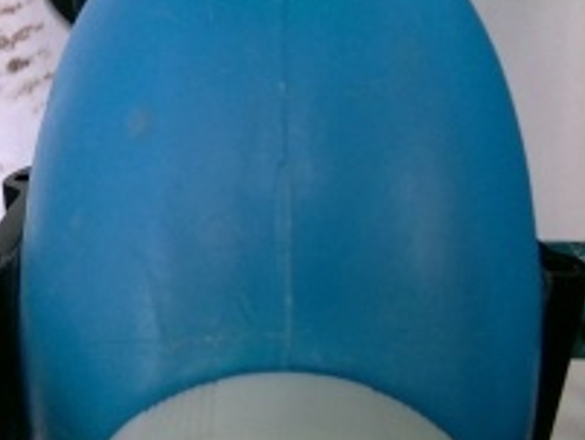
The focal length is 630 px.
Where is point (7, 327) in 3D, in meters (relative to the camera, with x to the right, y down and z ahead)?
(-0.038, 0.015, 0.080)

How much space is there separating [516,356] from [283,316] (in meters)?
0.029

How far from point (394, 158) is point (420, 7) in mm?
20

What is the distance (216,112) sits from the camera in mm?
70

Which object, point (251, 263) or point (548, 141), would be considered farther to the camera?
point (548, 141)

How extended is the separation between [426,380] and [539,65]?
238 mm

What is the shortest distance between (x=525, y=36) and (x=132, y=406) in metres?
0.253

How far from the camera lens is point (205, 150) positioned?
0.069m

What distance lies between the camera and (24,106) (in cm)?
26.8

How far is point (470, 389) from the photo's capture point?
0.241 feet

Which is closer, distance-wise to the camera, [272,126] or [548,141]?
[272,126]

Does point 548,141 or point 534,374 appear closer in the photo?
point 534,374

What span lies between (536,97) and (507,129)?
0.217m

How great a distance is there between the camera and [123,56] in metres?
0.073

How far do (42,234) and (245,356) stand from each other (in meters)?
0.028

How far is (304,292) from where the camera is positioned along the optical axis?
6.8 cm

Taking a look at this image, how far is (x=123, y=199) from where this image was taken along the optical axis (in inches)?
2.71

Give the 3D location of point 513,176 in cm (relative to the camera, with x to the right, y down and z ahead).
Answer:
(2.6, -0.5, 8.1)

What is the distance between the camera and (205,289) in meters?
0.067

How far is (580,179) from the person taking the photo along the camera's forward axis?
29.6 centimetres

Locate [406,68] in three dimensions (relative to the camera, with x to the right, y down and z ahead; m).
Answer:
(0.013, -0.018, 0.076)
